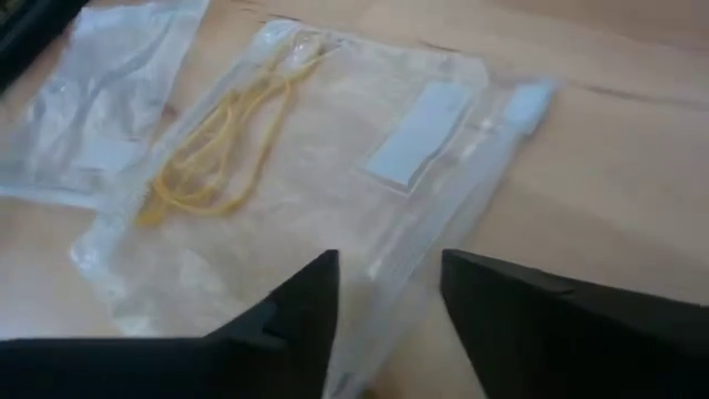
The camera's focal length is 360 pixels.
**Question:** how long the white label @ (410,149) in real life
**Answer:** ~0.04 m

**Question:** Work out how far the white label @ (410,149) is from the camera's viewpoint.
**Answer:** ~0.13 m

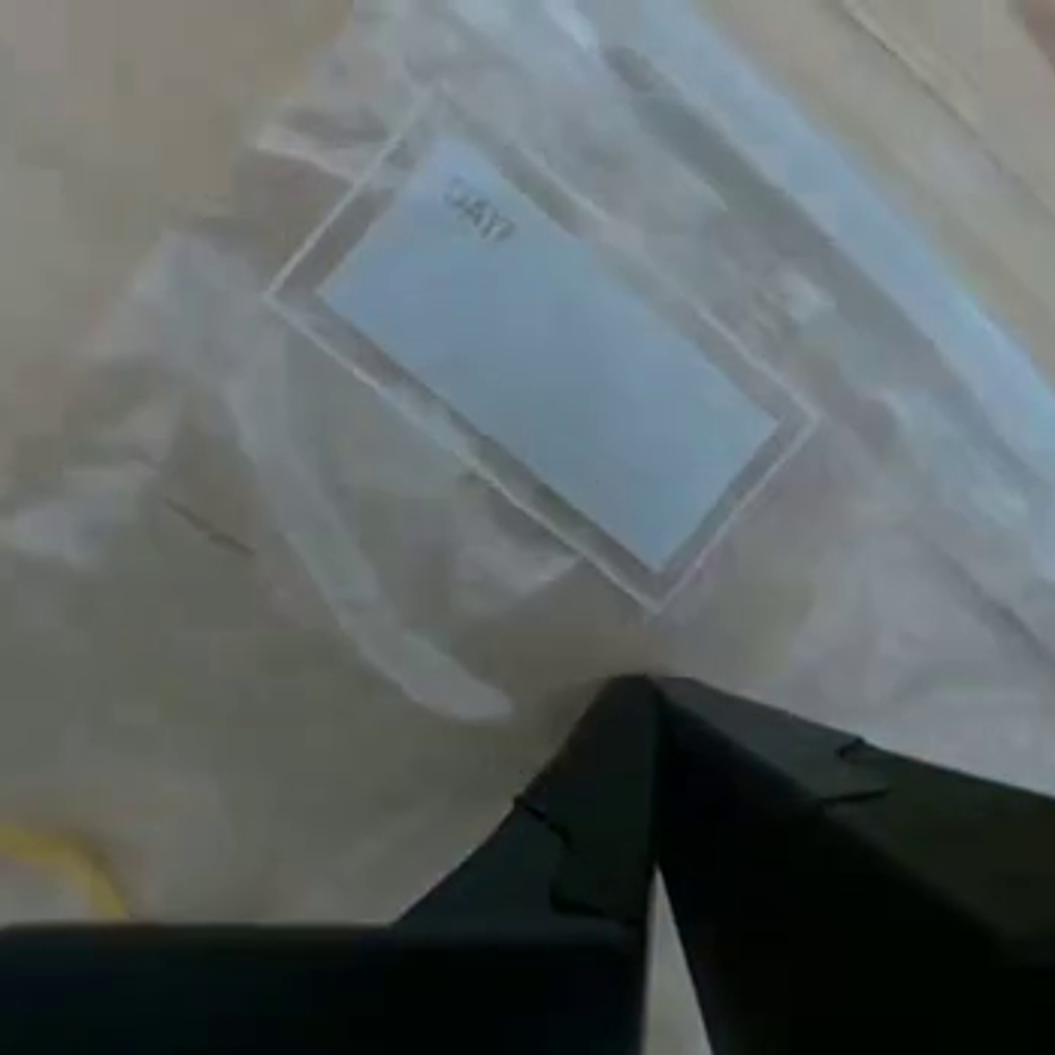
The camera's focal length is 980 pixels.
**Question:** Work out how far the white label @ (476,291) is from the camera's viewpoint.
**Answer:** ~0.09 m

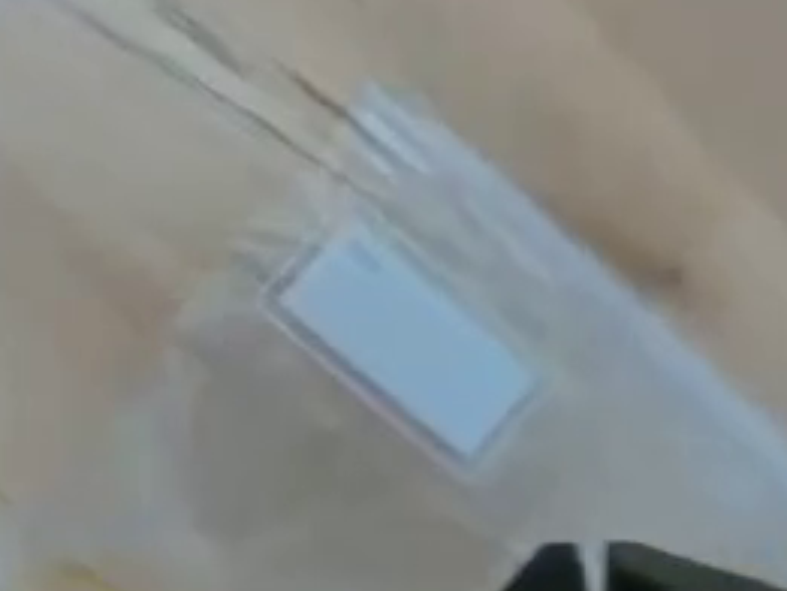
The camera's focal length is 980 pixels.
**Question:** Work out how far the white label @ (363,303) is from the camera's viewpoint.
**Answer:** ~0.18 m

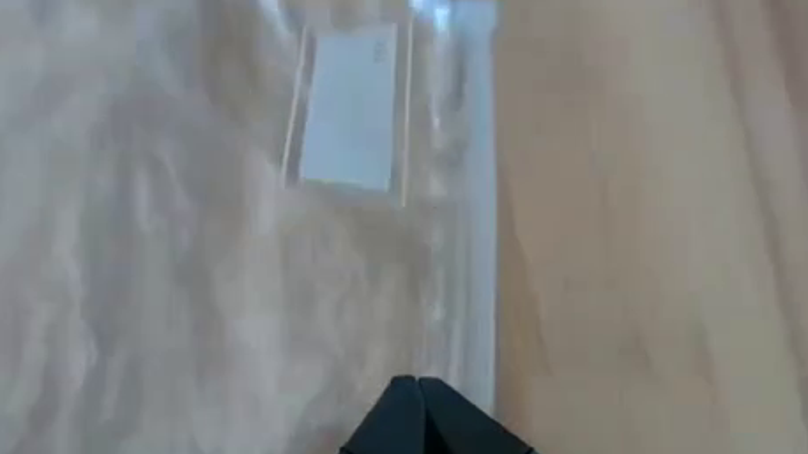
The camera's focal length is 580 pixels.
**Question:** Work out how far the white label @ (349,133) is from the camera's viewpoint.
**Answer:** ~0.13 m

